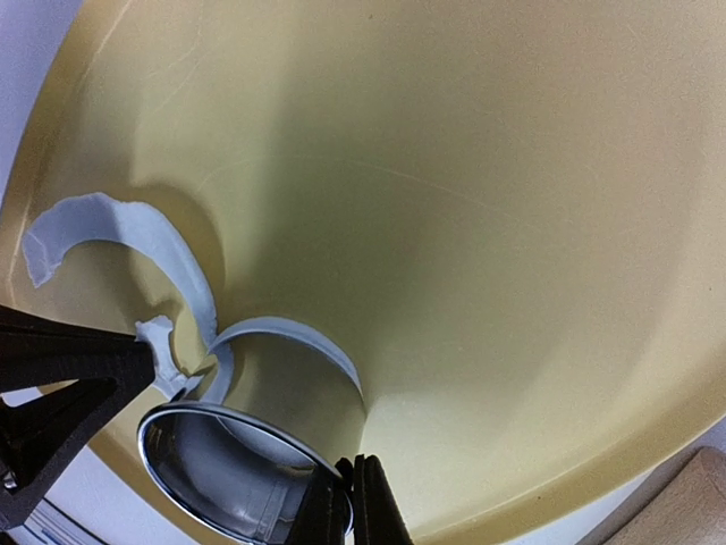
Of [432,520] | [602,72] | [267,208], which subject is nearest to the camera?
[602,72]

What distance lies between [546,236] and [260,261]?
0.245 ft

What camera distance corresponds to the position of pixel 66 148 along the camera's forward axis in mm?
107

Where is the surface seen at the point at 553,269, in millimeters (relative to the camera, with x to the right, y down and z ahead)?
(49, -1, 89)

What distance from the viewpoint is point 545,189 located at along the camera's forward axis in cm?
8.3

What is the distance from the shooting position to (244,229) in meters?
0.103

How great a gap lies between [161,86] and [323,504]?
11.3 cm

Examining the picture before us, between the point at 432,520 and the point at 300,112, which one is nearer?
the point at 300,112

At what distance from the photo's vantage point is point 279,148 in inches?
3.67

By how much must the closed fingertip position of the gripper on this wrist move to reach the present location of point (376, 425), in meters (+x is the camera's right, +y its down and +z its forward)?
(0.004, -0.004, 0.022)

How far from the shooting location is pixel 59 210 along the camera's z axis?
0.374 feet

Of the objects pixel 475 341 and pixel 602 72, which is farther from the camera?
pixel 475 341

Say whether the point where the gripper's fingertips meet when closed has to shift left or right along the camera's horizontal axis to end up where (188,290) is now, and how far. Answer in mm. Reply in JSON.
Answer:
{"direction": "left", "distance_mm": 53}

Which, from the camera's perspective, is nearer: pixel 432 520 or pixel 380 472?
pixel 380 472

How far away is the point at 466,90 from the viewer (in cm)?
7.9

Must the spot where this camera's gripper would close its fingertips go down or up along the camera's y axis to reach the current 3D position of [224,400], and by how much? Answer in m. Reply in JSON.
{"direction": "up", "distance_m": 0.022}

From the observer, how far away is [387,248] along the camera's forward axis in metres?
0.096

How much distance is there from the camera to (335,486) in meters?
0.077

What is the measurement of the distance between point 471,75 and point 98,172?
115 millimetres

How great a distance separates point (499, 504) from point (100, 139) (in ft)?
0.610

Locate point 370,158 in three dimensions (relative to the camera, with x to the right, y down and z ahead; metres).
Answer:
(0.004, -0.027, 0.090)

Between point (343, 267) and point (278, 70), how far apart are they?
0.173 ft

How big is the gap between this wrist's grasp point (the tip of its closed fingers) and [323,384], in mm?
25

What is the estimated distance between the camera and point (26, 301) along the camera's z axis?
139 mm

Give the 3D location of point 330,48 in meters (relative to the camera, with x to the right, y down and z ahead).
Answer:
(-0.006, -0.053, 0.082)

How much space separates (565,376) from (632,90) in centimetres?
7.8

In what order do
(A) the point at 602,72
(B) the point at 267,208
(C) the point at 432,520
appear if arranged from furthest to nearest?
(C) the point at 432,520, (B) the point at 267,208, (A) the point at 602,72
